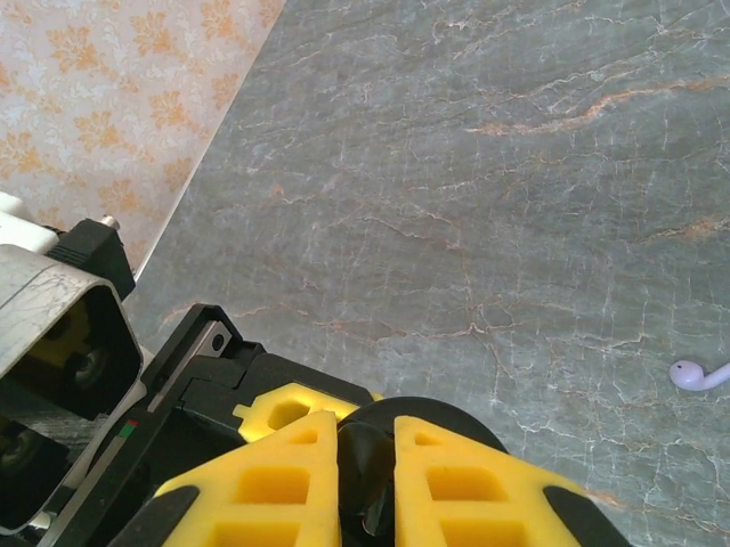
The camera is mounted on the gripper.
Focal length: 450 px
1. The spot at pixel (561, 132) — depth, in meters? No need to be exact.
The camera is 0.33 meters from the spot at pixel (561, 132).
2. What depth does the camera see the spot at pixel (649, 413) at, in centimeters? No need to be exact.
Roughly 25 centimeters.
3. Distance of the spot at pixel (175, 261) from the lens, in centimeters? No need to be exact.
56 centimeters or so.
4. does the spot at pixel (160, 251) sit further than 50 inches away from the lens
no
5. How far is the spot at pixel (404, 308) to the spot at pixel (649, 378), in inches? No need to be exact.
Estimated: 7 inches.
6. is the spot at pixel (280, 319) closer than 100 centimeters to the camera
yes
